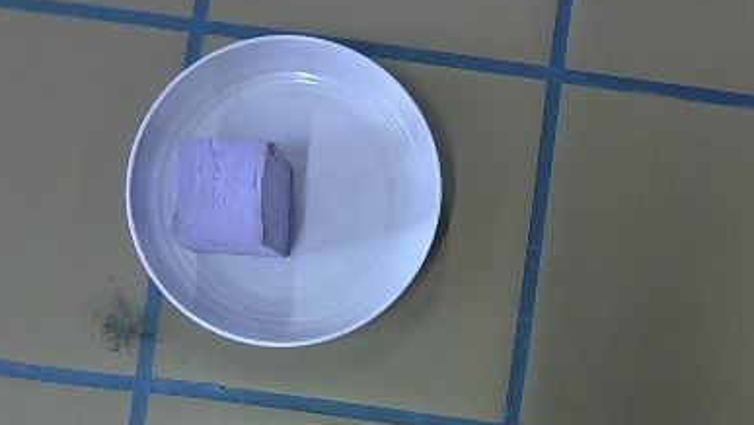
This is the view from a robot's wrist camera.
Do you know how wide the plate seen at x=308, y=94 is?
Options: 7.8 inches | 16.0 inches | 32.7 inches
7.8 inches
